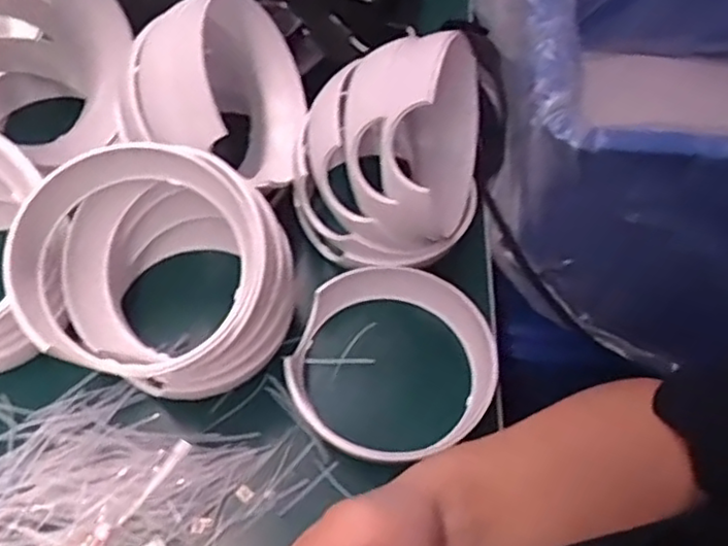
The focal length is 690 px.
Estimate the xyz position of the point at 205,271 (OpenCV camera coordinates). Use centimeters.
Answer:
(-10.5, -0.1, 45.8)

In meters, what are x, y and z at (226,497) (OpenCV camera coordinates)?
(-0.073, 0.120, 0.367)

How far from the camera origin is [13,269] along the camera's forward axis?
0.325m

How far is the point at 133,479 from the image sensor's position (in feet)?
1.202

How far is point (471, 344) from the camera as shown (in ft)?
1.324

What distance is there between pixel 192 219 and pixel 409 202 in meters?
0.134

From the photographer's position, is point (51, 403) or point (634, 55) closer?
point (51, 403)

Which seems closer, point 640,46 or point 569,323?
point 569,323

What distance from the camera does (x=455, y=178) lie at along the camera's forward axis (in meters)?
0.440

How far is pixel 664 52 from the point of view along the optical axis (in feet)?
2.718

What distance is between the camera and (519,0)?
17.40 inches

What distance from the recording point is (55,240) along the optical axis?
0.357 m

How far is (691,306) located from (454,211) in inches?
7.68

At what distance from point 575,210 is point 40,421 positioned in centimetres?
33.5

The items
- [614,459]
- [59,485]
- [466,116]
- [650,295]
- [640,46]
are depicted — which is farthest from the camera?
[640,46]

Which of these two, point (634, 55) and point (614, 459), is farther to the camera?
point (634, 55)

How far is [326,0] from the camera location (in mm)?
525

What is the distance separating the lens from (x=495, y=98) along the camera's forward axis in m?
0.482

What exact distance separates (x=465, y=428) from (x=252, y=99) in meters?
0.263

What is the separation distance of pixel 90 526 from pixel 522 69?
347 mm

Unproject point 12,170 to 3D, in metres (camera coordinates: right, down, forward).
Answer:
(-0.185, -0.054, 0.363)

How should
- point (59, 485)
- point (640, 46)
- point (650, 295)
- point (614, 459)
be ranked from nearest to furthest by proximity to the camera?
point (614, 459) < point (59, 485) < point (650, 295) < point (640, 46)

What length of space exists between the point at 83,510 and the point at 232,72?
0.289 meters
